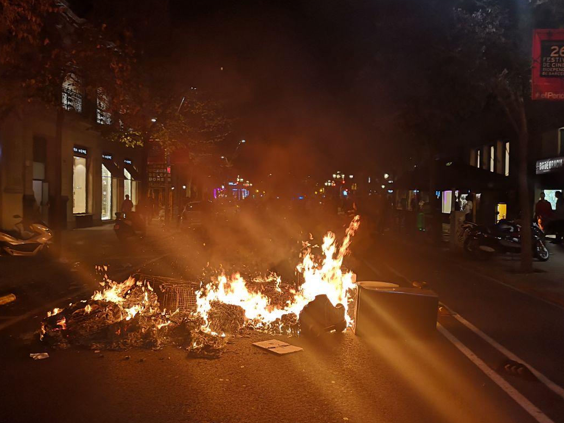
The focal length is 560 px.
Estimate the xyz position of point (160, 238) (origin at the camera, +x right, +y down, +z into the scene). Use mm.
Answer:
(-5221, 1182, 24229)

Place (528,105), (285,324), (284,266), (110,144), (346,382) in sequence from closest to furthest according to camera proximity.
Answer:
(346,382) → (285,324) → (284,266) → (528,105) → (110,144)

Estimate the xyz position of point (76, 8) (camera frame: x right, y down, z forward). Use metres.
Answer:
(-8.64, -8.56, 23.65)

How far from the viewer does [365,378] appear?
19.1 feet

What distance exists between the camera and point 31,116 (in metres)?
21.7

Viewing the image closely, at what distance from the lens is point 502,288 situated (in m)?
12.7

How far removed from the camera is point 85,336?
22.9 feet

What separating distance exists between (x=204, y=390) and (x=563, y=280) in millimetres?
10978

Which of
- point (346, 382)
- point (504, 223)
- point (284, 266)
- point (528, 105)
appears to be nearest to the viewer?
point (346, 382)

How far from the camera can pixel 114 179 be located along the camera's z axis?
33851mm

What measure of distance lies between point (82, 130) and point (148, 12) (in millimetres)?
10849

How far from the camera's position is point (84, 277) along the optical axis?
12956 mm

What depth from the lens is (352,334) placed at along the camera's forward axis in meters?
7.81

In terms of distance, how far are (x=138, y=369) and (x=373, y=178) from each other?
41.4 metres

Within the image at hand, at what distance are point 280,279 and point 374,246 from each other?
9.40 m

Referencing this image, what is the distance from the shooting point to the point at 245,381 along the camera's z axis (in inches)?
221

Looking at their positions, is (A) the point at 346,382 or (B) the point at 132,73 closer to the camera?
(A) the point at 346,382

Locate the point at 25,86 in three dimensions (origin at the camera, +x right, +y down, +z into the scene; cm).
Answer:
(-559, -273, 1222)

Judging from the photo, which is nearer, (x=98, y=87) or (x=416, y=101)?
(x=98, y=87)

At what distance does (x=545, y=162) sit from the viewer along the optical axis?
2767 centimetres

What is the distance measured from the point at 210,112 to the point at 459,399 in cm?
2537

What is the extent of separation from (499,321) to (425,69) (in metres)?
8.56
